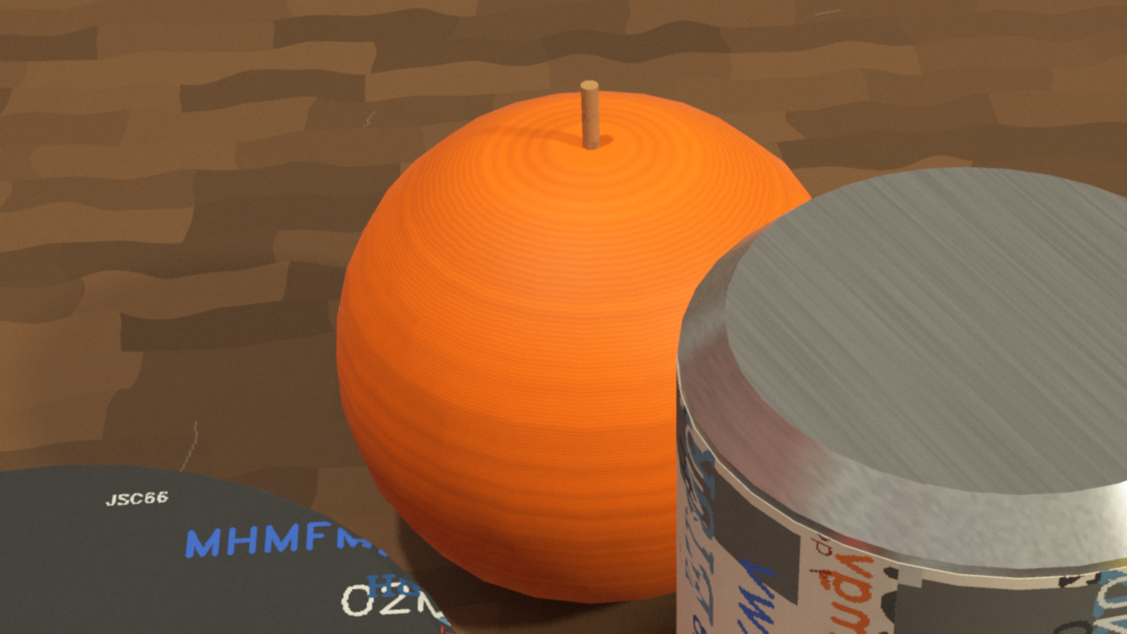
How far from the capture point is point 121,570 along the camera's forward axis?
0.671ft

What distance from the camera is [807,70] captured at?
0.474m

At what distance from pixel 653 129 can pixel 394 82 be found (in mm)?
159

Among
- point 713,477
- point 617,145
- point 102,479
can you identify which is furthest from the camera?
point 617,145

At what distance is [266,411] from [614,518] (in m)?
0.099

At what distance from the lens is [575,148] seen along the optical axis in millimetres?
321

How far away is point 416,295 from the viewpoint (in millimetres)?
315

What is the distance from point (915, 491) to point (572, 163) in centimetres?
15.1

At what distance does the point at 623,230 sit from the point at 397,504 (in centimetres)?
5.7

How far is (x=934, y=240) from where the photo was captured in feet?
0.653

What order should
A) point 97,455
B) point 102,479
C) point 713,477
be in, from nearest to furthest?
1. point 713,477
2. point 102,479
3. point 97,455

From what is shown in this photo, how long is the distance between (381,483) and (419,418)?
0.023 metres

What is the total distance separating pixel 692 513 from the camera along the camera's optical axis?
194mm

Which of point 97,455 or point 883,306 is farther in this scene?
point 97,455

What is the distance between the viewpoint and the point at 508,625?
1.144 ft

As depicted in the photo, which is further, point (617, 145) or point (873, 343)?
point (617, 145)

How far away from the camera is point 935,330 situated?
0.189 m

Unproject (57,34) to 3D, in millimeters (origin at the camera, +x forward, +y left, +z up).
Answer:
(496, 112, 63)

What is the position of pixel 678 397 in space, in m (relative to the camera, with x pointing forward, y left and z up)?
(0.195, -0.010, -0.007)

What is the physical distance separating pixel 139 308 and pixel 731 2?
15.7cm

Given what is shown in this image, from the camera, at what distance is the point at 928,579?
17.4 cm

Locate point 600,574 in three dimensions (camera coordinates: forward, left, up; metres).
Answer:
(0.321, -0.005, -0.037)
